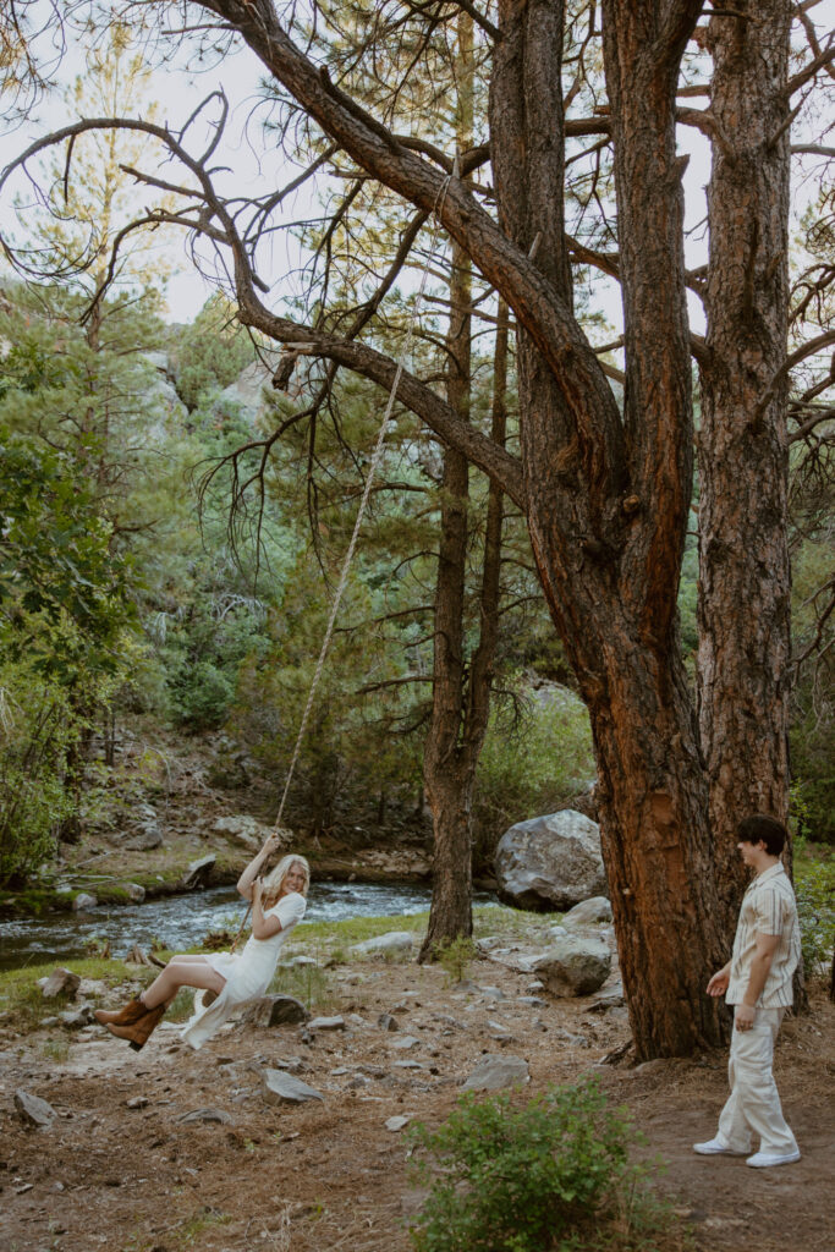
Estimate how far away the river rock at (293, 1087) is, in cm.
543.4
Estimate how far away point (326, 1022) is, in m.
6.949
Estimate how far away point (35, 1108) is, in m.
5.105
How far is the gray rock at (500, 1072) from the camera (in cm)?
532.0
